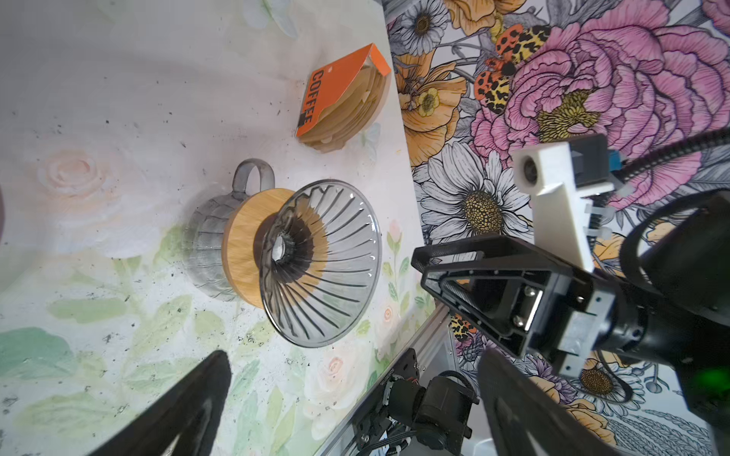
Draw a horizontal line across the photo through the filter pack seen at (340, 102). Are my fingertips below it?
Yes.
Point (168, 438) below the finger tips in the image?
Yes.
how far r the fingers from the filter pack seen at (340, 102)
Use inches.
My estimate: 13in.
